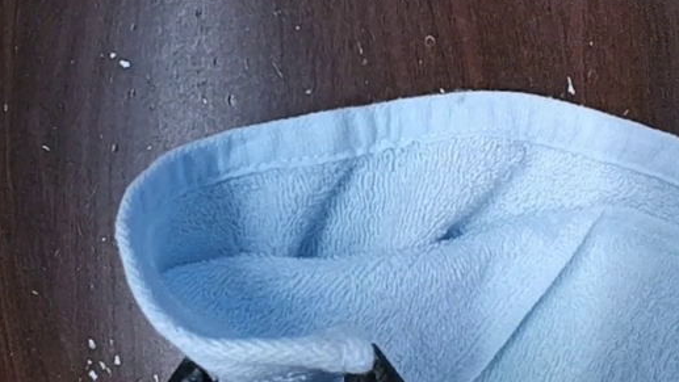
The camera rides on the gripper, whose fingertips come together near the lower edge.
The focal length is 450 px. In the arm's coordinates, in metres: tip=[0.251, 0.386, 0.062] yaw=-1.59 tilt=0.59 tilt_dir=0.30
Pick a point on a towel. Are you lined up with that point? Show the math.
Towel: pixel (497, 238)
Going straight down, the gripper lands at: (284, 365)
Gap right in the image ≈ 0.056 m
Gap up in the image ≈ 0.024 m
Image right, in the arm's axes = (cos(yaw), sin(yaw)) = (cos(-1.59), sin(-1.59)) = (-0.019, -1.000)
Image up, in the arm's axes = (-sin(yaw), cos(yaw)) = (1.000, -0.019)
Move = gap right × image right + gap up × image up = 0.056 × (-0.019, -1.000) + 0.024 × (1.000, -0.019) = (0.023, -0.056) m
Goal = tip + move = (0.251, 0.386) + (0.023, -0.056) = (0.274, 0.330) m
Distance to move = √(0.023² + (-0.056)²) = 0.061 m
Lined up (within 0.02 m)? 0.061 ≥ 0.02, so no
